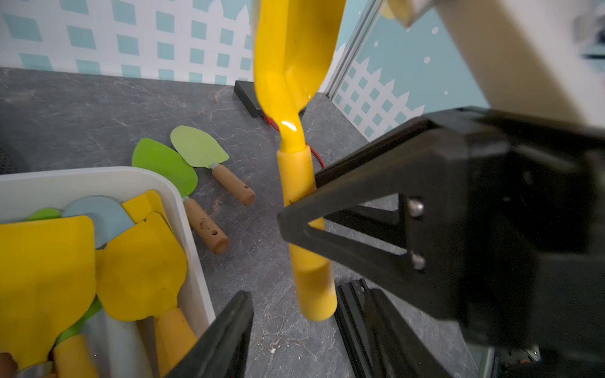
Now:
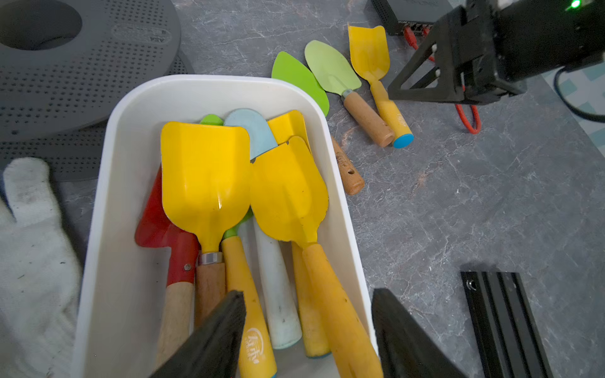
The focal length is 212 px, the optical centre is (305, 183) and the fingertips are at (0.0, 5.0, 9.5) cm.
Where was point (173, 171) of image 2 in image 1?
out of view
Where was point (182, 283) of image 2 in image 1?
out of view
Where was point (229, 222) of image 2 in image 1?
[66, 321]
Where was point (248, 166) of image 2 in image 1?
[92, 254]
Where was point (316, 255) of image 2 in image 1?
[170, 320]
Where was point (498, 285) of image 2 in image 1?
[349, 292]
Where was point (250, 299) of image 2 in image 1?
out of view
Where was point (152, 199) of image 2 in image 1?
out of view
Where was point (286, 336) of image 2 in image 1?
out of view
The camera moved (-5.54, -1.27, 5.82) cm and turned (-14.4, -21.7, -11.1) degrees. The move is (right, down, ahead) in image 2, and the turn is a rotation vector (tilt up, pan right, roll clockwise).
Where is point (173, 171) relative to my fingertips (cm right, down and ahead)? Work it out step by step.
Same point in image 1: out of view, so can't triangulate
Depth by eye ~ 16.5 cm
Right of the camera = (x - centre x) * depth / focal length = (173 - 305) * 16.5 / 212 = -10.3 cm
Down from the camera = (y - centre y) * depth / focal length = (171 - 183) * 16.5 / 212 = -0.9 cm
From the fingertips = (right, down, depth) - fingertips = (-10.3, -0.9, 16.5) - (0.0, 5.0, 9.5) = (-10.3, -5.9, 7.0) cm
Is that point where the fingertips would close? no
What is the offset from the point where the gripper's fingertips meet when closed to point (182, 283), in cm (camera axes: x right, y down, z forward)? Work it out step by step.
Same point in image 1: out of view, so can't triangulate
Depth by eye ~ 15.0 cm
Right of the camera ~ -8.8 cm
Down from the camera ~ 6.7 cm
From the fingertips = (right, down, depth) - fingertips = (-8.8, 6.7, 15.0) - (0.0, 5.0, 9.5) = (-8.8, 1.7, 5.5) cm
Is that point where the fingertips would close? no
